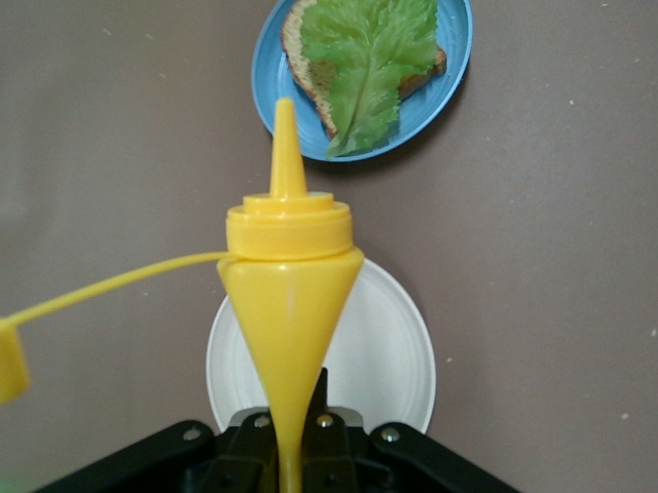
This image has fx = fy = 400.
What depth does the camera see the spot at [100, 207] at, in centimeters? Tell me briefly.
Measured from the camera, the spot at [100, 207] is 47.7cm away.

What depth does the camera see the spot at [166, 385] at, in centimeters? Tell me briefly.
Measured from the camera, the spot at [166, 385] is 39.5cm away.

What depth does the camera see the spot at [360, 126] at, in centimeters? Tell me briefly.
Measured from the camera, the spot at [360, 126] is 34.1cm away.

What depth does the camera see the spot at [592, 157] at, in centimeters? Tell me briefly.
Measured from the camera, the spot at [592, 157] is 29.1cm away.

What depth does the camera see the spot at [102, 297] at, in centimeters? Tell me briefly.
Measured from the camera, the spot at [102, 297] is 44.9cm away.

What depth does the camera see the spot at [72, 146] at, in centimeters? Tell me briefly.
Measured from the camera, the spot at [72, 146] is 51.7cm away.

